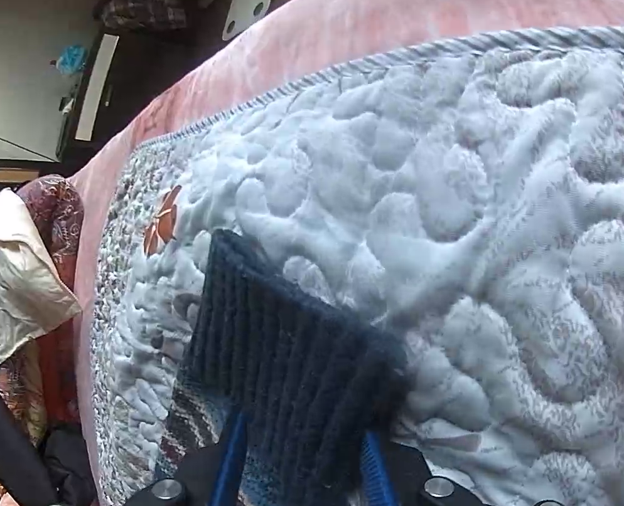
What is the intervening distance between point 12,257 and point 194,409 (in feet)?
1.53

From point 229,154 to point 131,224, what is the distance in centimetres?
18.4

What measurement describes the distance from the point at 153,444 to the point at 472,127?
0.802 ft

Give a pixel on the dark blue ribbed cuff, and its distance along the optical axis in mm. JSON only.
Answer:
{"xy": [287, 355], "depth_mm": 116}

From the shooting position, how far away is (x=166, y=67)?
1.43 metres

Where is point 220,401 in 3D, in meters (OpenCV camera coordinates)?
(-0.039, 0.063, 0.152)

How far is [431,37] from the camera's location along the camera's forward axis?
10.2 cm

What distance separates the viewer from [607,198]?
5.9cm

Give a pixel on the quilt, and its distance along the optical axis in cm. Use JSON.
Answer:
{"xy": [582, 266], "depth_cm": 6.1}

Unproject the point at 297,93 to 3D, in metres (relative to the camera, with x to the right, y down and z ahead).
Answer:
(-0.005, -0.064, 0.146)

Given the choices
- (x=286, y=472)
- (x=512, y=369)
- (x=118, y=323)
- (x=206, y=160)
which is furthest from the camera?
(x=118, y=323)

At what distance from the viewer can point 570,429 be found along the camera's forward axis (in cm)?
5.7

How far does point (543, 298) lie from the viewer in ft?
0.22

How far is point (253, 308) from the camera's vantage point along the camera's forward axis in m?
0.13

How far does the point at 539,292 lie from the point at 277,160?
98mm

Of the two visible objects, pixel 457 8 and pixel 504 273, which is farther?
pixel 457 8

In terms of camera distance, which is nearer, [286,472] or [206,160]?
[286,472]

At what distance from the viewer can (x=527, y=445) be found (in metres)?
0.06

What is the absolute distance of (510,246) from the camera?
7.4 cm
